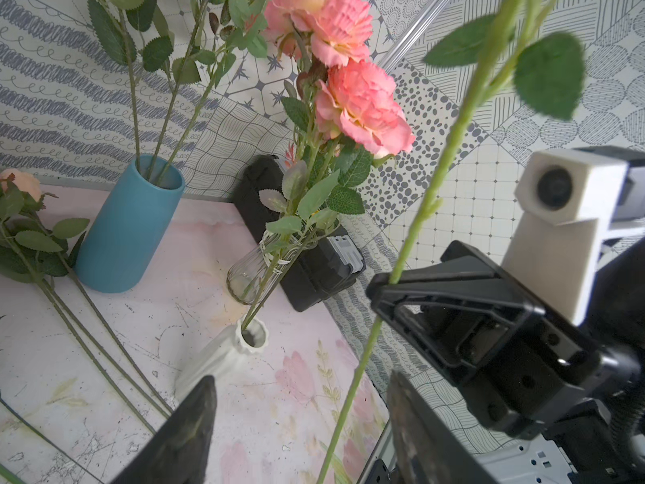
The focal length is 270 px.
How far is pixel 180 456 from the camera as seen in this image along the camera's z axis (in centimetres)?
6.8

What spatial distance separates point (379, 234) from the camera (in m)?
0.82

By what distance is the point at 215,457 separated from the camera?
399 mm

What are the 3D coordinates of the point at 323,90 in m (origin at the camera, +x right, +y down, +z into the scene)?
(0.000, -0.109, 0.205)

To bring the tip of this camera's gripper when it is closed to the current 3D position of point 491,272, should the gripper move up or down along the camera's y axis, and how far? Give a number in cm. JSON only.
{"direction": "up", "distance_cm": 3.1}

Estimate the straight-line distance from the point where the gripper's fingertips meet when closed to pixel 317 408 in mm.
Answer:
570

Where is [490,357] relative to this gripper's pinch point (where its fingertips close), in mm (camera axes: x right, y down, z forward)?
(102, 13, 68)

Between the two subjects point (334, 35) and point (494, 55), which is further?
point (334, 35)

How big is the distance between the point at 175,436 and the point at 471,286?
0.511ft

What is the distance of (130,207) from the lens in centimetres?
33.5

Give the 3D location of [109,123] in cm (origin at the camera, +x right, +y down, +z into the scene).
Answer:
(-39.5, -20.6, 46.8)

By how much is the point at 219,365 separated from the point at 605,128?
818mm

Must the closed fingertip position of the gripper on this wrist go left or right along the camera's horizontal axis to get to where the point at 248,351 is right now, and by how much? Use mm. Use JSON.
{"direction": "left", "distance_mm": 88}

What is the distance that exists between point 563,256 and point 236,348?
32.5 cm

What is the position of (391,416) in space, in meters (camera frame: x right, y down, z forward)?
(0.023, 0.055, 0.095)

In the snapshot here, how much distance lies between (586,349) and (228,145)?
713mm

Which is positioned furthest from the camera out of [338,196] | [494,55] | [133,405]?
[133,405]

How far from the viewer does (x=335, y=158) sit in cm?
25.7

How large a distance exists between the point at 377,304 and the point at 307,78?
172 mm

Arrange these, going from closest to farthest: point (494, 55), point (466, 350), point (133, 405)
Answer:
point (494, 55) < point (466, 350) < point (133, 405)

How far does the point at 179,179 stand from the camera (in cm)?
37.8

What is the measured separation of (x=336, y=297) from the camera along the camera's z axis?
0.91m

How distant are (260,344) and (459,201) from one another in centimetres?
59.5

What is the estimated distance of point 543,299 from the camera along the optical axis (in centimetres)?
16.8

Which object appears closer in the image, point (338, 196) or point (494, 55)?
point (494, 55)

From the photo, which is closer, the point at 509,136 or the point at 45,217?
the point at 45,217

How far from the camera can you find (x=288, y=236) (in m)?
0.27
